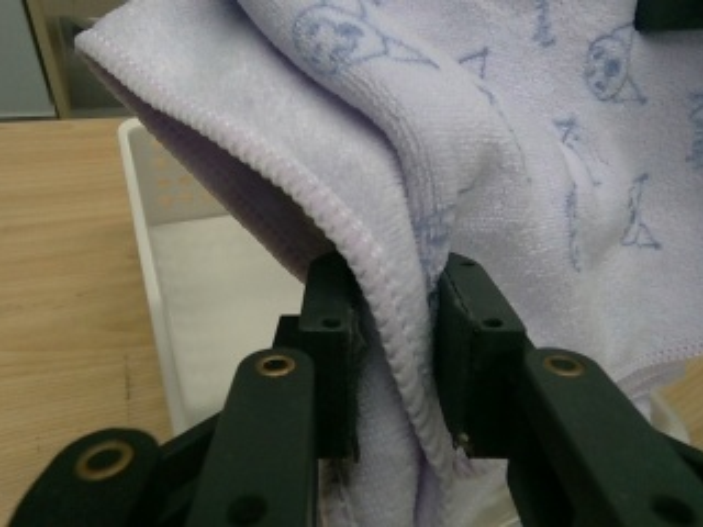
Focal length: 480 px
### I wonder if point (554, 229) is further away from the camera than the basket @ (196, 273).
No.

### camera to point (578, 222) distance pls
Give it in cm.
13.6 cm.

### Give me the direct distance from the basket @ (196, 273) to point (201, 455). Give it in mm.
274 mm.

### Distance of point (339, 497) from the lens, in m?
0.092 m.

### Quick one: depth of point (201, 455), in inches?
2.7 in.

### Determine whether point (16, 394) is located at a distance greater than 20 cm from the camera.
Yes.

